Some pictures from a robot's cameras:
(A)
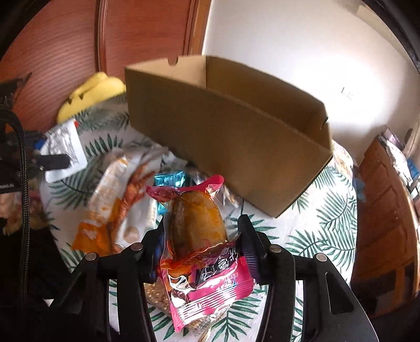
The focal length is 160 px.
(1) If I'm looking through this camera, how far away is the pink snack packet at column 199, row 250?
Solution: 8.0 cm
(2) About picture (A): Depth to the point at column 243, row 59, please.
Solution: 159.0 cm
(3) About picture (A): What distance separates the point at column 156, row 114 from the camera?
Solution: 21.2 cm
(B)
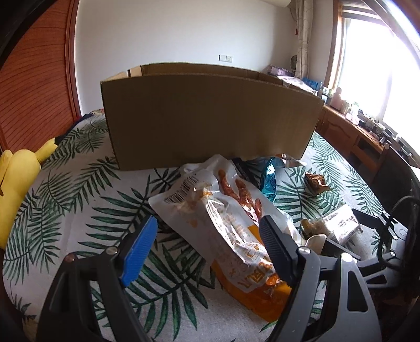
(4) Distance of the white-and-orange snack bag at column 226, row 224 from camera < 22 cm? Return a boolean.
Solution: true
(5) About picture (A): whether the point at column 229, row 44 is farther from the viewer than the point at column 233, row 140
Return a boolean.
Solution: true
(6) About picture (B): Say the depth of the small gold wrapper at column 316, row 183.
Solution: 19.4 cm
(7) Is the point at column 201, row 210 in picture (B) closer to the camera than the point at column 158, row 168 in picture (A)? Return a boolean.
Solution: true
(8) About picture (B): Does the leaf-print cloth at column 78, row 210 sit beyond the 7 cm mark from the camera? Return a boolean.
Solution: true
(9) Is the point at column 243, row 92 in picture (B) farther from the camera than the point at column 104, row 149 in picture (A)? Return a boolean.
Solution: false
